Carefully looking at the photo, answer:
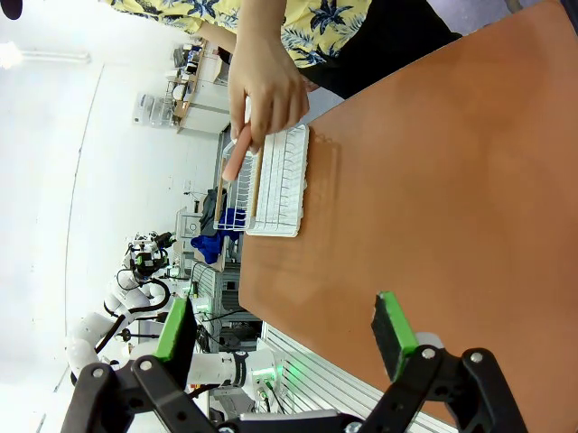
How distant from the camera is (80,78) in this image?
469.4cm

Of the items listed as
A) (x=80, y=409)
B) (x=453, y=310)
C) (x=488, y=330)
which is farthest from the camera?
(x=453, y=310)

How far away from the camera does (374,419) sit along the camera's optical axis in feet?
0.265

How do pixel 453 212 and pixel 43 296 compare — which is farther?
pixel 43 296

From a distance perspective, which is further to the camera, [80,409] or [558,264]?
[558,264]

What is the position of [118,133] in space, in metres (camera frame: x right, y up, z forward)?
(-2.995, 1.554, 5.058)

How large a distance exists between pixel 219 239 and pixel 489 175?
1876 mm

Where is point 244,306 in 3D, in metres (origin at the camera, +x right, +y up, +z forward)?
(-0.170, -0.314, 1.193)

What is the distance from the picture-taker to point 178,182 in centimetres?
555.3

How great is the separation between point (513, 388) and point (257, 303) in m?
0.867

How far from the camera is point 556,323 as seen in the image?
0.900ft

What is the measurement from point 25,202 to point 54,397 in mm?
3488

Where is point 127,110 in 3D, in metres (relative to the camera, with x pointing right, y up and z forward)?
(-2.890, 2.002, 5.118)

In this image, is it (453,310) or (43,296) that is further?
(43,296)

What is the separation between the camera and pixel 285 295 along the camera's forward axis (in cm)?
89.7

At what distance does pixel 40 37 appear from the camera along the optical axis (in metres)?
3.882

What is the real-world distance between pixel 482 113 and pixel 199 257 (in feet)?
8.597

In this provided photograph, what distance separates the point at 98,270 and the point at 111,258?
310 millimetres

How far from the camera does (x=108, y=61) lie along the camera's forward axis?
4.913m

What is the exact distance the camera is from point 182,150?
557.7 centimetres

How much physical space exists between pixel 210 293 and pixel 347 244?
1.695 meters

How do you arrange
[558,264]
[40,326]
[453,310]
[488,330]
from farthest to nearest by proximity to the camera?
1. [40,326]
2. [453,310]
3. [488,330]
4. [558,264]

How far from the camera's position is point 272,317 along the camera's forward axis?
0.958 metres
